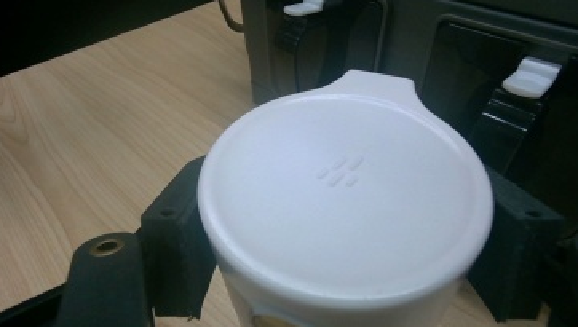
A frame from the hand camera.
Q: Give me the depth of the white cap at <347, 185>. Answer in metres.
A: 0.074
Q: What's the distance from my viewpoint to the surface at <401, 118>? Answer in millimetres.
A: 86
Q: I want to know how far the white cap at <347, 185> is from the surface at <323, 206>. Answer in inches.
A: 0.3
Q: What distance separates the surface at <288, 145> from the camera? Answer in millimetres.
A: 81
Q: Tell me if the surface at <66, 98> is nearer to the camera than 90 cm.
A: yep
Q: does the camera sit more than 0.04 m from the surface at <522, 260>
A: yep
